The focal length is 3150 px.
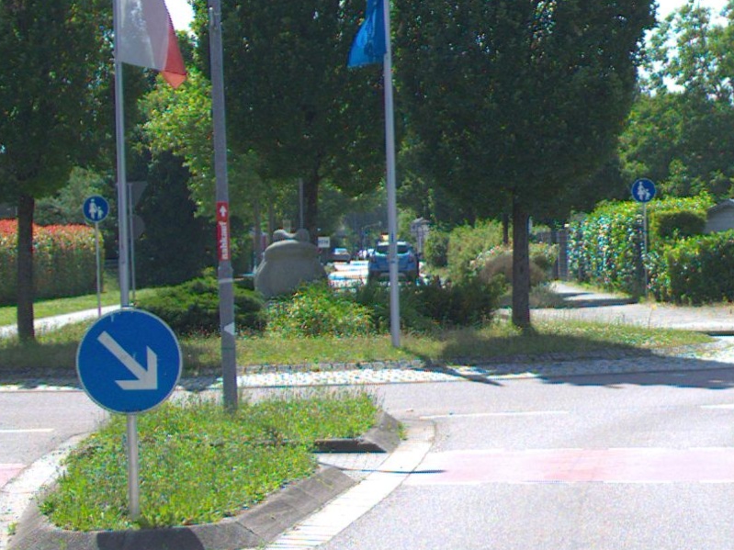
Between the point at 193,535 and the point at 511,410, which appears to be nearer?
the point at 193,535

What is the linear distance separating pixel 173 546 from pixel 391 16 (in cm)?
3225

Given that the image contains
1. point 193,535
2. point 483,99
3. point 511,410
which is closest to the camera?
point 193,535

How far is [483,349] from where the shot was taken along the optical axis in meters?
40.5

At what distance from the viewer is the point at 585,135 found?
42257 millimetres

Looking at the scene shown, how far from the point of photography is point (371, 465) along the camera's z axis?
24.2m

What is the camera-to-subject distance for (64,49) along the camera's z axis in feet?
141

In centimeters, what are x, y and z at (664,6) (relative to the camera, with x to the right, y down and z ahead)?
(404, -362, 4267)

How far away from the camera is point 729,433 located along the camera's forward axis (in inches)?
1121

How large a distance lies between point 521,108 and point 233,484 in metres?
24.0

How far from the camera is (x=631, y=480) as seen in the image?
22.6m

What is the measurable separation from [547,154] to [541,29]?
1.67 metres

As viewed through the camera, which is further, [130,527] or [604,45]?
[604,45]

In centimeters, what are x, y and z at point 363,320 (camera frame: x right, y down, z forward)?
(-5, 62, 4324)

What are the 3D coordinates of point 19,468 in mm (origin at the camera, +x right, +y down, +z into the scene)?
(-2815, 1565, 25674)

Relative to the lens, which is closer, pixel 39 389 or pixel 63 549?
pixel 63 549

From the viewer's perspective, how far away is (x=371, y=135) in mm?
49654

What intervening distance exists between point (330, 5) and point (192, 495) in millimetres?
31108

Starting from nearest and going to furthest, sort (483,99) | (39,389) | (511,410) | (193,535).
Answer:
(193,535) < (511,410) < (39,389) < (483,99)

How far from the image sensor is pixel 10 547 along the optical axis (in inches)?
713

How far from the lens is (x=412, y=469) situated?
24.2 m

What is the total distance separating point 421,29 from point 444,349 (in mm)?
4739

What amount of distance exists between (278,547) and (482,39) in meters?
25.4
